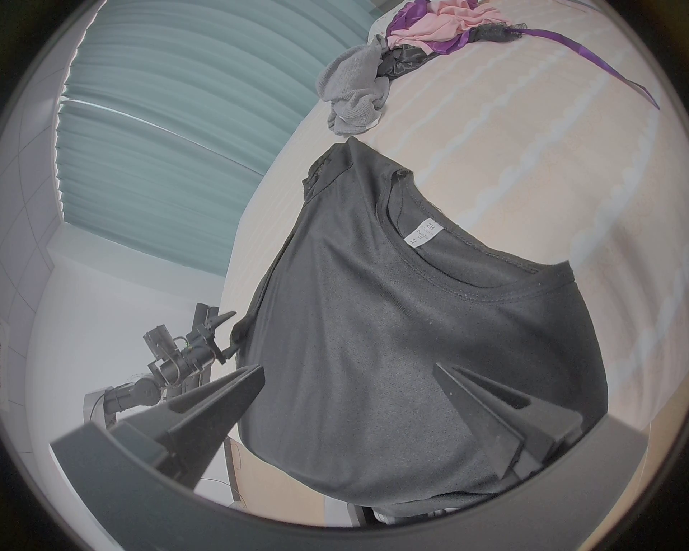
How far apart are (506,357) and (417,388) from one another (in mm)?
67

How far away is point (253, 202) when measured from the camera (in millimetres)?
1058

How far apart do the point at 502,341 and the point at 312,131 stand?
79.0 centimetres

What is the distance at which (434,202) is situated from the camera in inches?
6.14

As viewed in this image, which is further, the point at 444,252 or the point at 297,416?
the point at 297,416

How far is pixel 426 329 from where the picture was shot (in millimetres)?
131

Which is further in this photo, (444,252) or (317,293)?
(317,293)

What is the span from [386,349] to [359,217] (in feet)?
0.511

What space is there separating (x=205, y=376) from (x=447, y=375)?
2.404 m

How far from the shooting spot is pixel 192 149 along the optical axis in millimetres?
1050

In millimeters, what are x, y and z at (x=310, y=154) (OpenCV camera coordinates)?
(-96, -350, 472)

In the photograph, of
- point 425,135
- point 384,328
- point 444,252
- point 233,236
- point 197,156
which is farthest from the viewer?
point 233,236

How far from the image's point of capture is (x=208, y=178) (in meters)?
1.300

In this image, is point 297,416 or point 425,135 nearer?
point 425,135

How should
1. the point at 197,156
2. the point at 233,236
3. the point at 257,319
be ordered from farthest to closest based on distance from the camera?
the point at 233,236 → the point at 197,156 → the point at 257,319

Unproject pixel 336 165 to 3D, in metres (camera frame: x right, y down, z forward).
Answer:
(-0.013, -0.183, 0.280)

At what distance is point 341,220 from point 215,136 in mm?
1622

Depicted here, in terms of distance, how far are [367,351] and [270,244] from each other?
1.329 ft

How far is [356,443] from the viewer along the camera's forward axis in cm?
13.9

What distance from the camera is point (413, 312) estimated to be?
0.143 meters

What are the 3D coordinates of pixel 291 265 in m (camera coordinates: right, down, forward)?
(-0.094, -0.018, 0.325)

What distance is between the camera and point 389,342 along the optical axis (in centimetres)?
15.1

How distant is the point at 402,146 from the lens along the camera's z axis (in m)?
0.205
